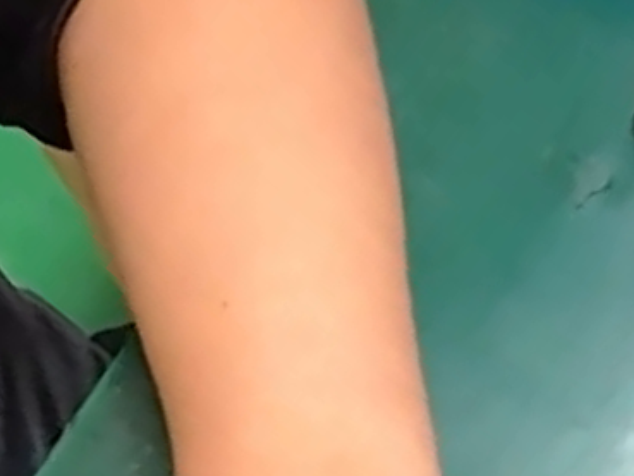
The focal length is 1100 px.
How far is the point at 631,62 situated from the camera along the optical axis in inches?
15.63

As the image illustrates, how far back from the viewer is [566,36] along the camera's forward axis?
16.33 inches

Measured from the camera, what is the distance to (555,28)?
417 mm

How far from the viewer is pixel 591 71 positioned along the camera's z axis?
41.2 centimetres

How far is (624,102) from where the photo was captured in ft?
1.332
